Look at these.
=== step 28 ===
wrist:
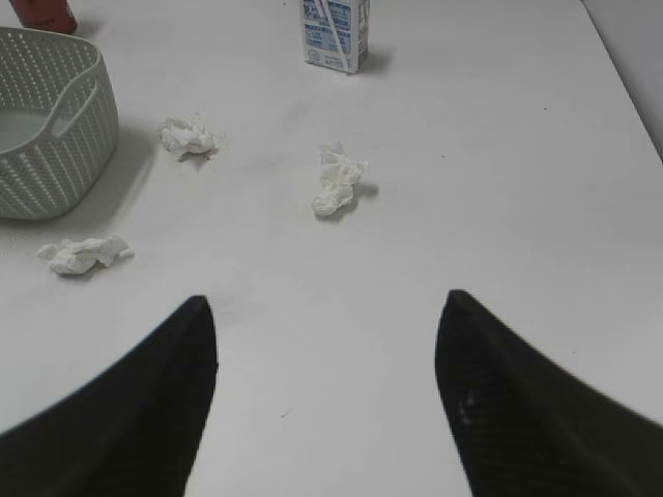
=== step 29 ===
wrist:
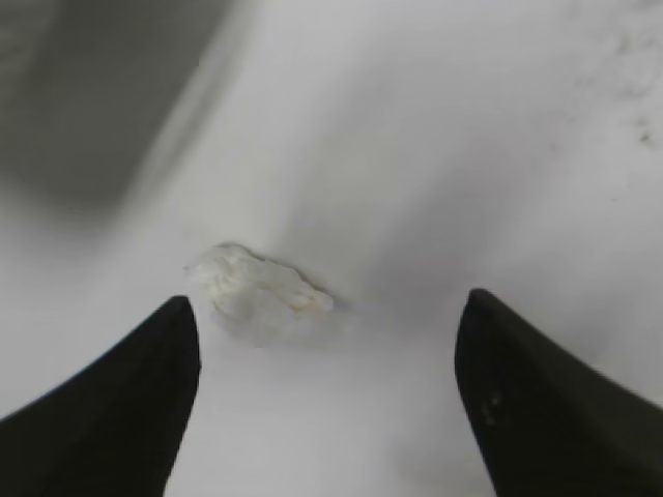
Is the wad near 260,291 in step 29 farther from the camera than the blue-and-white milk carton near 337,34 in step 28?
No
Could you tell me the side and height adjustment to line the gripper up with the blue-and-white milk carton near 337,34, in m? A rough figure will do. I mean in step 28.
Right by 0.02 m, then up by 0.04 m
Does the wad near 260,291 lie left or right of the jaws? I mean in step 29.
Left
